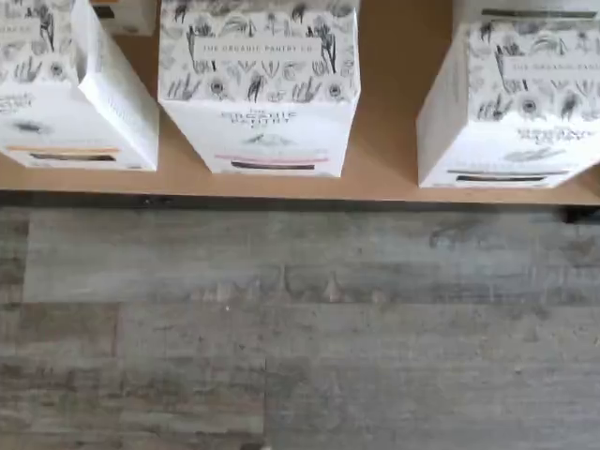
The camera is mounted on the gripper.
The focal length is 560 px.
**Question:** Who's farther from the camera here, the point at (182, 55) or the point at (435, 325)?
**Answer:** Comparing how far the point at (182, 55) and the point at (435, 325) are from the camera, the farther is the point at (435, 325).

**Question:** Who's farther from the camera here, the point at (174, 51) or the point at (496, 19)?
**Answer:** Comparing how far the point at (174, 51) and the point at (496, 19) are from the camera, the farther is the point at (496, 19).

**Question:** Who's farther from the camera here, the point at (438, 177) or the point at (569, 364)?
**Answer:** Comparing how far the point at (438, 177) and the point at (569, 364) are from the camera, the farther is the point at (569, 364).

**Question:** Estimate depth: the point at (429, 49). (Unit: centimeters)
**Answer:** The image puts the point at (429, 49) at a depth of 53.4 centimeters.

